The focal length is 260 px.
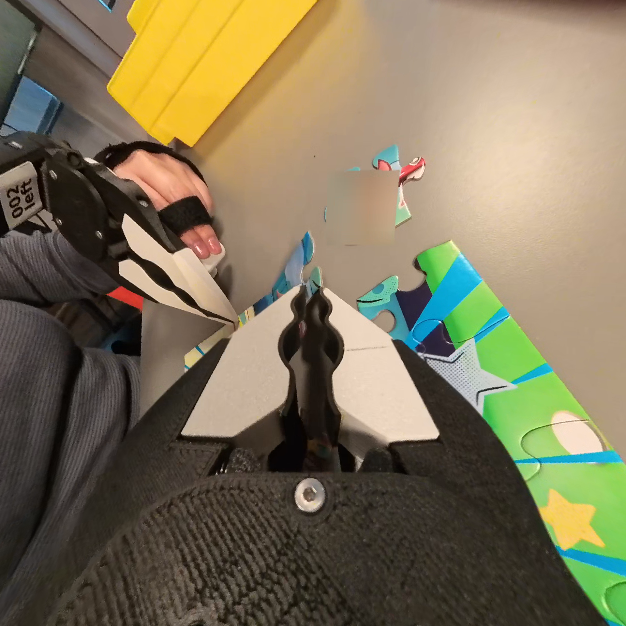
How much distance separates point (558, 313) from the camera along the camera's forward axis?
0.339 feet

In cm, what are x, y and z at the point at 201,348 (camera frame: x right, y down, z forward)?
(-9.9, 3.2, 23.5)

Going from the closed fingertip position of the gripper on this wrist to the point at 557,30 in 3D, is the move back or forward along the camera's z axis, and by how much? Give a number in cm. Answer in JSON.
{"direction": "back", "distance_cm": 2.2}

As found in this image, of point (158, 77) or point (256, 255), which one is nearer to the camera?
point (256, 255)

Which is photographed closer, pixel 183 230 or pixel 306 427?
pixel 306 427

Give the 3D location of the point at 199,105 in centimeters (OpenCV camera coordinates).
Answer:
(-14.4, -26.3, 33.3)

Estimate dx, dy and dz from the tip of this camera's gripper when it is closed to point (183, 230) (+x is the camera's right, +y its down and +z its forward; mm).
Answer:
(-96, -48, 41)

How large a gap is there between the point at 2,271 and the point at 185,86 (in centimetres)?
31.0

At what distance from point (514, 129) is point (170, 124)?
388 mm

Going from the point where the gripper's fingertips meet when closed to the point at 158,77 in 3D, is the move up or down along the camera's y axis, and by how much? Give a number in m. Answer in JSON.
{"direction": "up", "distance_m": 0.253}

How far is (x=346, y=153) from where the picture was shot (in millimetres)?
196

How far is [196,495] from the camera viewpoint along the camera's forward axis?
50 millimetres

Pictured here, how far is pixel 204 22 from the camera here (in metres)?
0.269

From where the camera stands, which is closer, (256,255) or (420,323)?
(420,323)

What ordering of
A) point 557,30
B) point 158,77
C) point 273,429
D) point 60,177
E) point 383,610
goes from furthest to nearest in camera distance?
1. point 158,77
2. point 60,177
3. point 557,30
4. point 273,429
5. point 383,610

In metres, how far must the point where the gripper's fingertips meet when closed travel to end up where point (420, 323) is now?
0.061

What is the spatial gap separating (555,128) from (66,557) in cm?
21.4

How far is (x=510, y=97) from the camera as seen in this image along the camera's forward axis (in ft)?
0.447

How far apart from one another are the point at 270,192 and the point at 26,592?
40.2 cm

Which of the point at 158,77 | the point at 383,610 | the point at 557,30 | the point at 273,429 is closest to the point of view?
the point at 383,610

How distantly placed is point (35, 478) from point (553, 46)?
467 mm

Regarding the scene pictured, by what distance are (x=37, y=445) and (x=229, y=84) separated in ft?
1.424

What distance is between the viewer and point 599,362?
0.093 metres

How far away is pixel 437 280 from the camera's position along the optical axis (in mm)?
133

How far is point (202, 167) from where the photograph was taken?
34.2 cm

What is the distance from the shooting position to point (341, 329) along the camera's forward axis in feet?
0.331

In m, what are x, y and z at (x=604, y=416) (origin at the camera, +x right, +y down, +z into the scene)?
(0.099, 0.035, 0.089)
